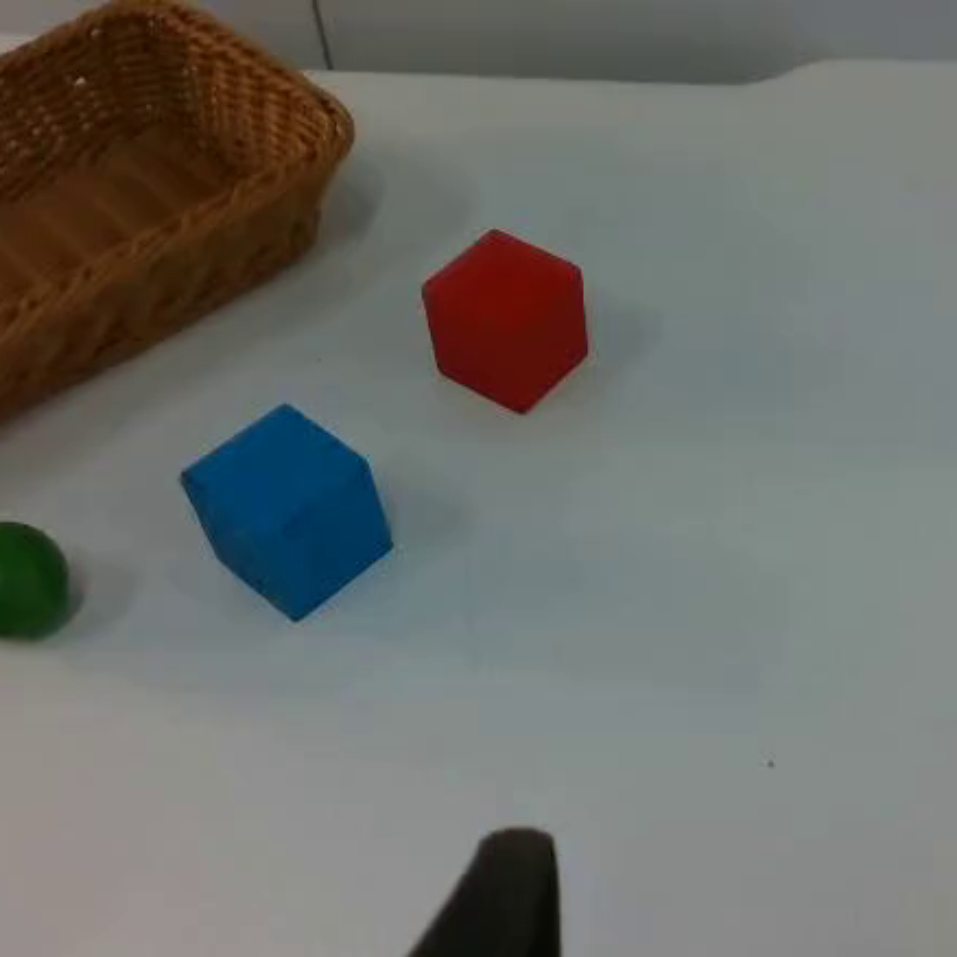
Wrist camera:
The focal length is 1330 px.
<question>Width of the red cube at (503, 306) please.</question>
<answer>around 74 mm</answer>
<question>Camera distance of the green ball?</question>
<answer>around 474 mm</answer>
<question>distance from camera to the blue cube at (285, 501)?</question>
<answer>around 472 mm</answer>
